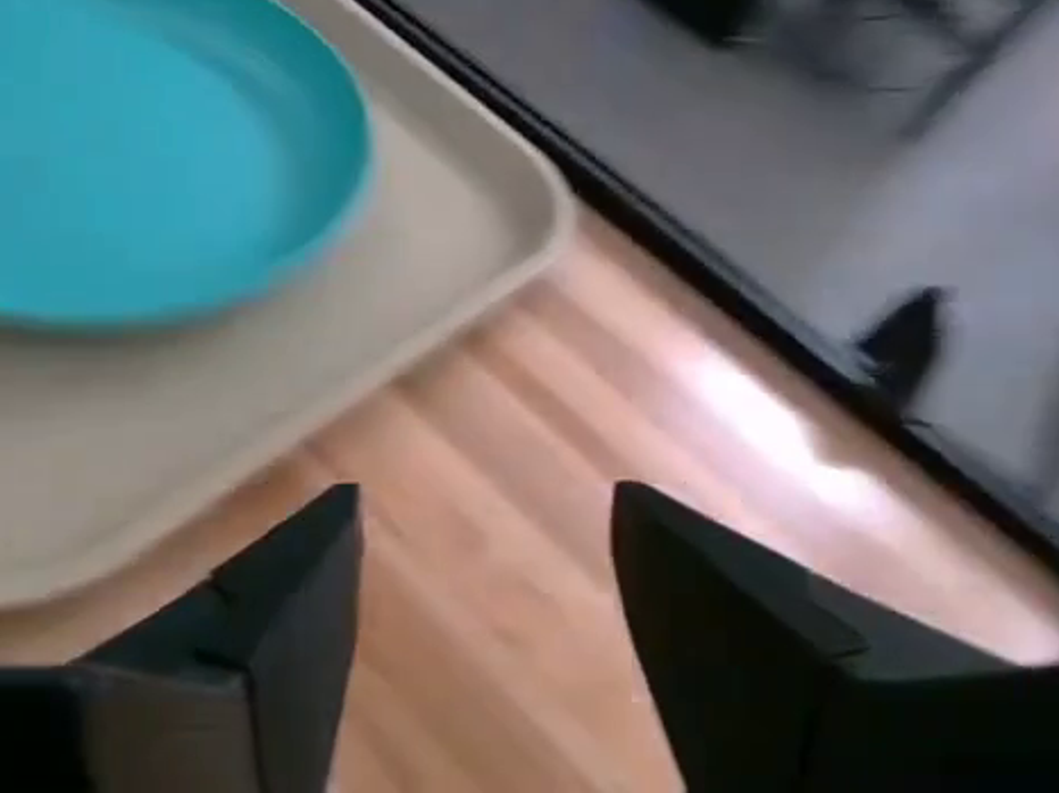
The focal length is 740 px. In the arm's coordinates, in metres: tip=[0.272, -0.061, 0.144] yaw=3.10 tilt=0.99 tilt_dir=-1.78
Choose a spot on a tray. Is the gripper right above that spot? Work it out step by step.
Tray: at (437, 246)
Where the gripper would land: (337, 720)
Offset right in the picture ≈ 0.033 m
Offset up in the picture ≈ 0.226 m
Picture right, in the arm's axes = (cos(yaw), sin(yaw)) = (cos(3.10), sin(3.10)) = (-0.999, 0.042)
Picture up, in the arm's axes = (-sin(yaw), cos(yaw)) = (-0.042, -0.999)
Move = offset right * picture right + offset up * picture up = 0.033 * (-0.999, 0.042) + 0.226 * (-0.042, -0.999) = (-0.042, -0.224) m
Target = tip + move = (0.272, -0.061) + (-0.042, -0.224) = (0.230, -0.285) m
Length of the move = sqrt((-0.042)^2 + (-0.224)^2) = 0.228 m
Lined up (within 0.02 m)? 0.228 >= 0.02, so no
